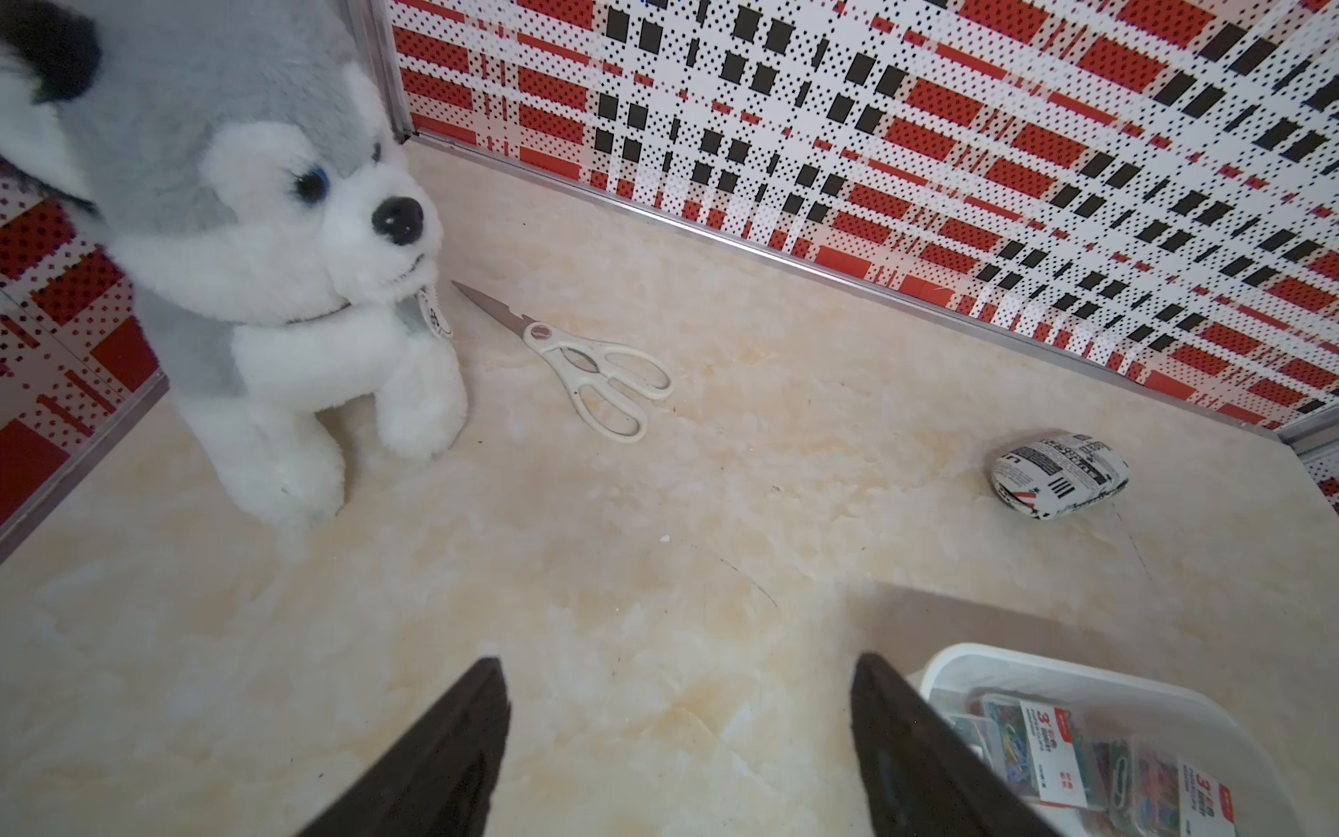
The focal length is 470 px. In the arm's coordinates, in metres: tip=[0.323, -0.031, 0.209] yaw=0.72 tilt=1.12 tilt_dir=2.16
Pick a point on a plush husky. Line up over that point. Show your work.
Plush husky: pixel (254, 218)
Where the gripper would land: (578, 743)
Offset right in the image: about -0.142 m
Offset up in the image: about 0.128 m
Image right, in the arm's axes = (cos(yaw), sin(yaw)) = (cos(0.72), sin(0.72)) = (0.752, 0.659)
Image up, in the arm's axes = (-sin(yaw), cos(yaw)) = (-0.659, 0.752)
Move = offset right * image right + offset up * image up = -0.142 * (0.752, 0.659) + 0.128 * (-0.659, 0.752) = (-0.191, 0.003) m
Target = tip + move = (0.323, -0.031) + (-0.191, 0.003) = (0.132, -0.028) m
Length of the move = sqrt((-0.191)^2 + 0.003^2) = 0.191 m
Already lined up (within 0.02 m)? 0.191 >= 0.02, so no
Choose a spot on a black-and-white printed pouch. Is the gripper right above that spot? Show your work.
Black-and-white printed pouch: pixel (1058, 473)
Where the gripper would land: (578, 743)
Offset right in the image: about 0.381 m
Offset up in the image: about 0.184 m
Image right, in the arm's axes = (cos(yaw), sin(yaw)) = (cos(0.72), sin(0.72)) = (0.752, 0.659)
Image up, in the arm's axes = (-sin(yaw), cos(yaw)) = (-0.659, 0.752)
Move = offset right * image right + offset up * image up = 0.381 * (0.752, 0.659) + 0.184 * (-0.659, 0.752) = (0.165, 0.389) m
Target = tip + move = (0.323, -0.031) + (0.165, 0.389) = (0.488, 0.358) m
Length of the move = sqrt(0.165^2 + 0.389^2) = 0.423 m
Lined up (within 0.02 m)? 0.423 >= 0.02, so no
